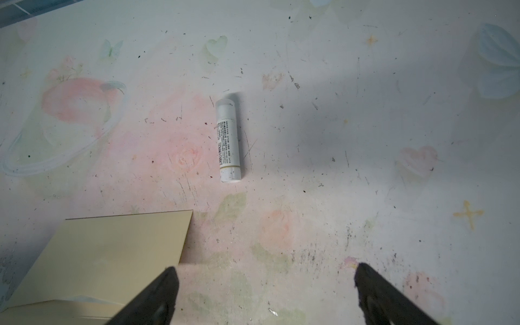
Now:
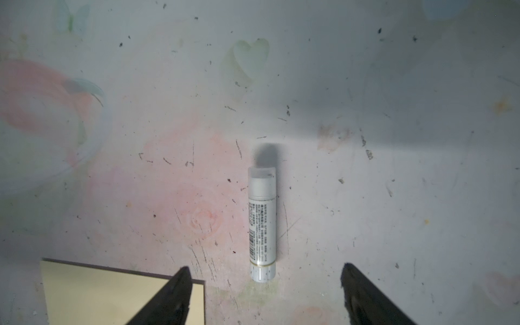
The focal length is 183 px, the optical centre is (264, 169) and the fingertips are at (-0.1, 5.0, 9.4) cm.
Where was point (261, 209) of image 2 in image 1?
[223, 125]
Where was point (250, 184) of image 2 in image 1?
[217, 112]
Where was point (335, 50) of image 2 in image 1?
[266, 32]
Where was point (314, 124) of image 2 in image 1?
[258, 75]
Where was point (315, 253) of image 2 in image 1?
[271, 163]
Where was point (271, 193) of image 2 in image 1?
[231, 115]
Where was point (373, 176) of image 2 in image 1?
[302, 99]
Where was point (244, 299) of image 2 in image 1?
[220, 217]
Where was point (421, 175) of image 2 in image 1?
[334, 91]
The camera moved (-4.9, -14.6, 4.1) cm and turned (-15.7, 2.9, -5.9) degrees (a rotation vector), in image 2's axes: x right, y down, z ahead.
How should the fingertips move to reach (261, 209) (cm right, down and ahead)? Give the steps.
Same point in image 1: (223, 125)
Lens distortion: small
With the camera's turn undone = (223, 125) rotated by (15.7, -2.9, 5.9) degrees = (216, 60)
Disparity in y = 60 - 209 = -149 px
Pixels from centre = 60 - 169 = -109 px
Depth = (focal length * move down - pixels from centre * move ahead) / disparity = (183 * (-14.6) - (-109) * 4.1) / (-149) = (-2671.8 - (-446.9)) / (-149) = -2224.9 / (-149) = 14.9 cm
Right of the camera: about -0.3 cm
Down from the camera: about 3.0 cm
From the fingertips = (right, down, depth) - fingertips = (-0.3, 3.0, 14.9) - (-0.1, 5.0, 9.4) = (-0.2, -2.0, 5.5) cm
If I closed now, would that point be between the fingertips? no
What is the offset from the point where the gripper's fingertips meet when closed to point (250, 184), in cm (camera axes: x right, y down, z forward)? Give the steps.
Same point in image 1: (217, 112)
Lens distortion: small
With the camera's turn undone = (217, 112) rotated by (15.7, -2.9, 5.9) degrees = (209, 43)
Disparity in y = 43 - 184 = -141 px
Pixels from centre = 43 - 169 = -126 px
Depth = (focal length * move down - pixels from centre * move ahead) / disparity = (183 * (-14.6) - (-126) * 4.1) / (-141) = (-2671.8 - (-516.6)) / (-141) = -2155.2 / (-141) = 15.3 cm
Right of the camera = (x - centre x) * depth / focal length = (250 - 264) * 15.3 / 183 = -1.2 cm
Down from the camera = (y - centre y) * depth / focal length = (184 - 169) * 15.3 / 183 = 1.3 cm
From the fingertips = (right, down, depth) - fingertips = (-1.2, 1.3, 15.3) - (-0.1, 5.0, 9.4) = (-1.1, -3.7, 5.9) cm
If I closed now, would that point be between the fingertips? no
